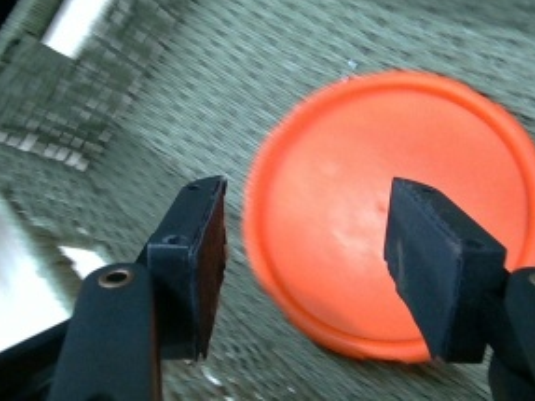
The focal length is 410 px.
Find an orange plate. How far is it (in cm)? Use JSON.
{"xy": [390, 125], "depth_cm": 22.2}
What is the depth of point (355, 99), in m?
0.24
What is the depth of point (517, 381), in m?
0.06
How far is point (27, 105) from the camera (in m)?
0.31
